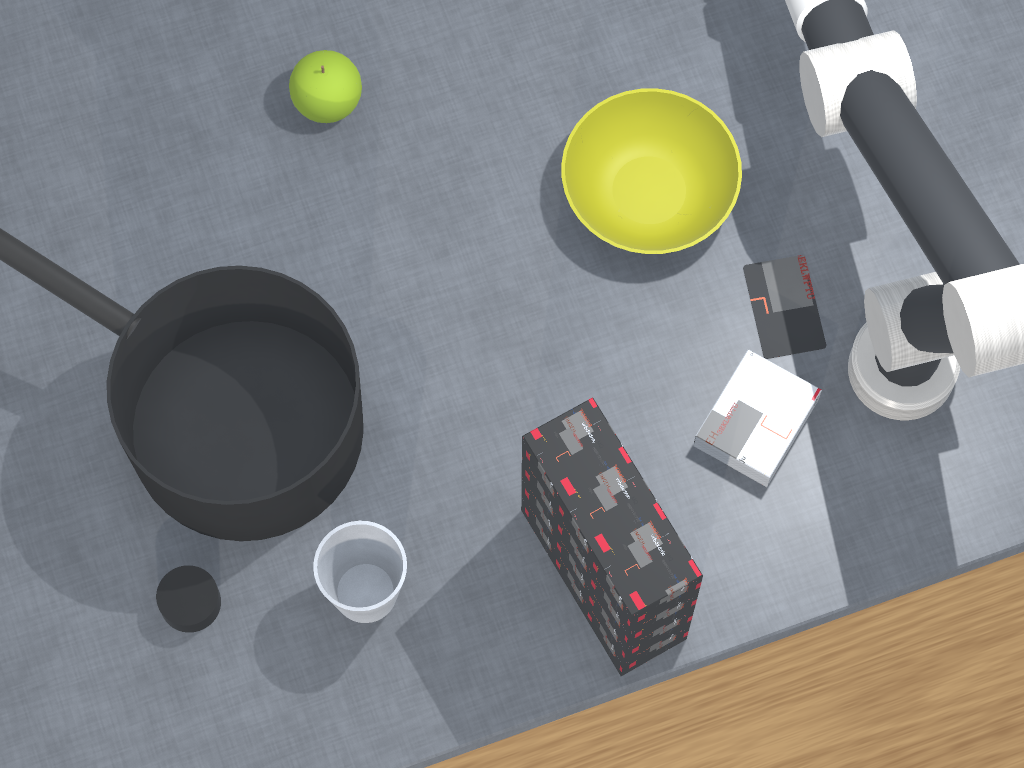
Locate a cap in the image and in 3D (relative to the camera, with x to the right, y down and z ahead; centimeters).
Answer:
(188, 598), at (-26.0, 17.2, 212.9)

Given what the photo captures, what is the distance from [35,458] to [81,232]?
0.669 feet

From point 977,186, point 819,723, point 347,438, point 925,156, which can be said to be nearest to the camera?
point 925,156

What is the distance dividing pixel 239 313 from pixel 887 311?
1.770 ft

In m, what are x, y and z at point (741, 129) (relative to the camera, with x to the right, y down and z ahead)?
(0.198, -0.220, 2.290)

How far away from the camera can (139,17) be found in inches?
91.57

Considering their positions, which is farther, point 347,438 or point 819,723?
point 819,723

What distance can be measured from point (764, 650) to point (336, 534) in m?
1.10

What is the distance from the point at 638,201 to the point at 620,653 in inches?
16.27

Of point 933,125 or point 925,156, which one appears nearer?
point 925,156

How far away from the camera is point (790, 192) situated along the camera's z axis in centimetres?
227.1

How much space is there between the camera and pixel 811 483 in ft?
7.17

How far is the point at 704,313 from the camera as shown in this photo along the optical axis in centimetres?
223.5

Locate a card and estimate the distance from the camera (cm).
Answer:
(784,307), 223.5 cm

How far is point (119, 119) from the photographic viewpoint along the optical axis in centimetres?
229.4

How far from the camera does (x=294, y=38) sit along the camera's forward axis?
2319mm

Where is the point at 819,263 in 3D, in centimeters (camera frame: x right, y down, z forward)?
(26.1, -10.2, 225.0)

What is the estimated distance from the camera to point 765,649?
308.8 centimetres

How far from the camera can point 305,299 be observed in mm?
2141
